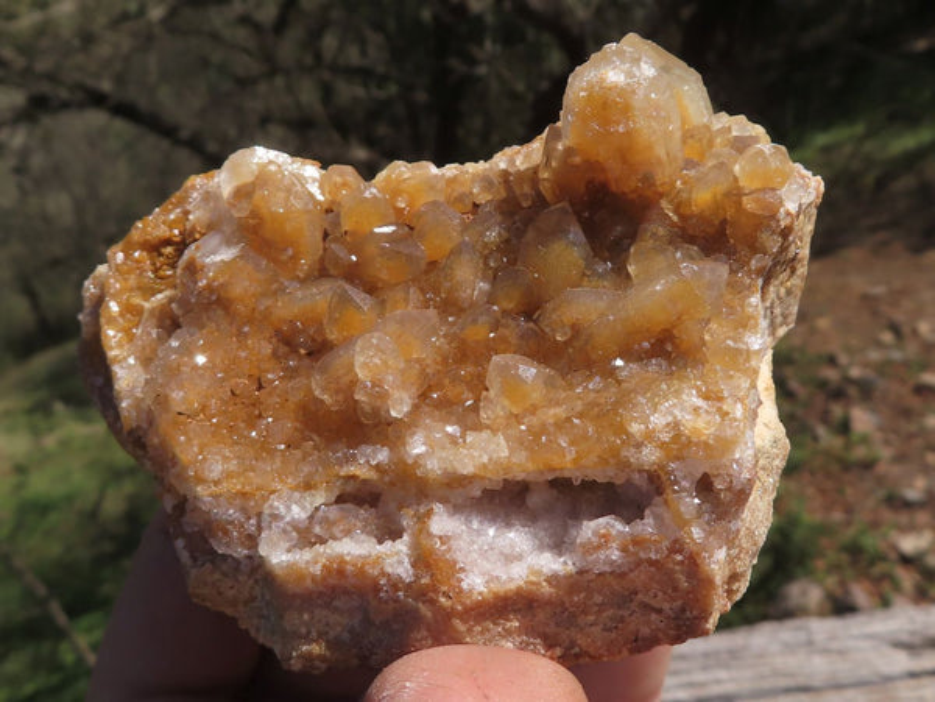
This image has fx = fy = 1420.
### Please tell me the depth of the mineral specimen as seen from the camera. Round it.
14 centimeters.

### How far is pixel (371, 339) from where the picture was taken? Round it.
13 centimeters.

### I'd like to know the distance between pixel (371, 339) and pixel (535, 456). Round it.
2 centimeters.

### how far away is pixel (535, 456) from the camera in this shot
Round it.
13 centimeters.

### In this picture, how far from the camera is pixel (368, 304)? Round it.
14 centimeters.

